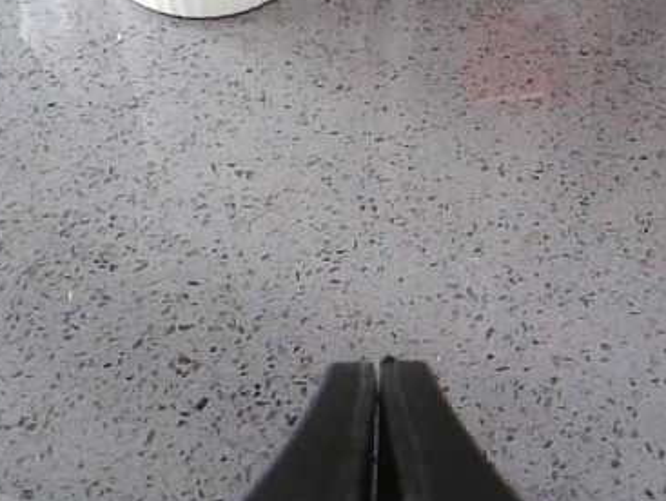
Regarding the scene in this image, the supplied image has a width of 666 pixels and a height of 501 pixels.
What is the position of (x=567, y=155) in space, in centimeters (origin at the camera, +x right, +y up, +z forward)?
(7.7, 3.1, 29.2)

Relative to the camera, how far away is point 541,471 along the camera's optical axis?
226 mm

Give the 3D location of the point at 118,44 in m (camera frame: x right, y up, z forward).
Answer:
(-0.076, 0.073, 0.320)

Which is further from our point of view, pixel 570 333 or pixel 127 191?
pixel 127 191

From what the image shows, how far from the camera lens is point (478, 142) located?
0.295 meters

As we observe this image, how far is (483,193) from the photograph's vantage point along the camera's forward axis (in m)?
0.281

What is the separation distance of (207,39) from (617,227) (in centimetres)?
15.8

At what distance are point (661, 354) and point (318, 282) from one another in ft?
0.322

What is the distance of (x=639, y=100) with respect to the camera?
0.307m

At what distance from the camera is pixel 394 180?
284 millimetres

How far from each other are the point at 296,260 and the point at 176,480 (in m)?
0.072

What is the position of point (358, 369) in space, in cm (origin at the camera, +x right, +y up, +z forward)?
(0.3, -1.5, 11.1)

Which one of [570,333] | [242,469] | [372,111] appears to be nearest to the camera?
[242,469]

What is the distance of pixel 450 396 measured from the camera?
237 mm

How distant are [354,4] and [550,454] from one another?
18.6cm

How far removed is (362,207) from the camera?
278 mm

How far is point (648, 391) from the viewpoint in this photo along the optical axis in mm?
238

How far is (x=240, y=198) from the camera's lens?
11.02 inches

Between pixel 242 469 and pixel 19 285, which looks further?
pixel 19 285

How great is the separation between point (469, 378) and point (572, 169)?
0.087 meters

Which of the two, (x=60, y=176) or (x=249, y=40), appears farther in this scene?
(x=249, y=40)

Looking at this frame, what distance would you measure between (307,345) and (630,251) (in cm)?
10.2

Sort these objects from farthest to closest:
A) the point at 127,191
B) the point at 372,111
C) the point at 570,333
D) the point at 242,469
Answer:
the point at 372,111, the point at 127,191, the point at 570,333, the point at 242,469
